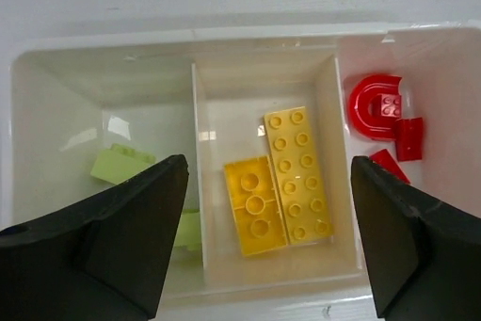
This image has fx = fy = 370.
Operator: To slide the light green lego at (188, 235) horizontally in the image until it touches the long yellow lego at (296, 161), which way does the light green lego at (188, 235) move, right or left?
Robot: Right
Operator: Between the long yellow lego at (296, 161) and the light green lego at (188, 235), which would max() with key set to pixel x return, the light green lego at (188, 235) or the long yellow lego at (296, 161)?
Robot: The long yellow lego
